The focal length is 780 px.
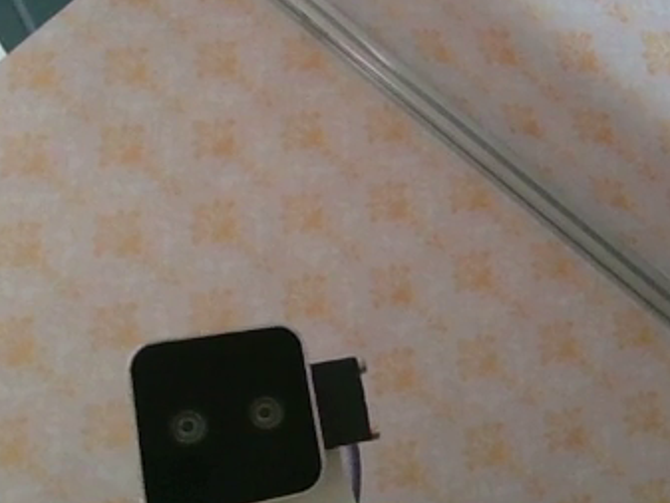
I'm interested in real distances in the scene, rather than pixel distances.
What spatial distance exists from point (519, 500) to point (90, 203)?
53.5 cm

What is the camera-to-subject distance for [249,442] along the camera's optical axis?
0.616 feet

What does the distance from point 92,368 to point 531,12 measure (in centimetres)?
53.0

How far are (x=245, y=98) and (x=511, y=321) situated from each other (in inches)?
15.01

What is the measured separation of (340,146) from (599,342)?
1.192ft

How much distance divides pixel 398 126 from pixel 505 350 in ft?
0.918

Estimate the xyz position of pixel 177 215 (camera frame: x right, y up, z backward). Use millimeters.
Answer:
(-159, 37, -832)

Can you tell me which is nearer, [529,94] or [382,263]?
[529,94]

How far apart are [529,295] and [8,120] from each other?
57.6cm

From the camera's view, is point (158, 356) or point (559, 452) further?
point (559, 452)

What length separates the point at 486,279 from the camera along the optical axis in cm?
84.9

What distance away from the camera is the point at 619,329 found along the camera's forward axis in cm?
84.9

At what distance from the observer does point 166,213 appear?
830 mm

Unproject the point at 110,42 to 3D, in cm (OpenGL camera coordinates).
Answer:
(-23.8, 22.5, -87.2)

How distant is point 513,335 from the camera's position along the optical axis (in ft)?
2.743

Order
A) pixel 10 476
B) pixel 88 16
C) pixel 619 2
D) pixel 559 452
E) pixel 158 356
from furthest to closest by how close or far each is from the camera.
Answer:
1. pixel 88 16
2. pixel 559 452
3. pixel 10 476
4. pixel 619 2
5. pixel 158 356

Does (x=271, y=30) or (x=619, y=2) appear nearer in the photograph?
(x=619, y=2)

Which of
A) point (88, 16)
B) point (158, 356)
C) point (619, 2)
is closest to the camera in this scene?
point (158, 356)

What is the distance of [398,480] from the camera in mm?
784

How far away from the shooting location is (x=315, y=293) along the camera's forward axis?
82.5 cm

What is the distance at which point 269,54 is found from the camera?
88.9cm

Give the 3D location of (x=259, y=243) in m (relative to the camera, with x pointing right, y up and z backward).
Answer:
(-0.077, 0.008, -0.833)

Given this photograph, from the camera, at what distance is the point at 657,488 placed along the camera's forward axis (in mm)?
808
